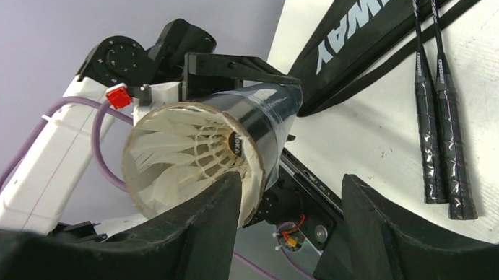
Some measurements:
[request] How much more must the gripper move forward for its fingers to be level with the rackets at (x=444, y=133) in millimeters? Number only.
[reply] 166
[request] How much more must the gripper move forward for its fingers to be level with the nested shuttlecock at (x=182, y=156) in millimeters? Number only.
[reply] 23
[request] Which way should I jog the tool to line it up with the nested shuttlecock at (x=182, y=156), left or right?
[reply] left
[request] Looking at the image, how far left or right of the fingertips is the rackets at (x=444, y=133) in millimeters?
[reply] right by 182
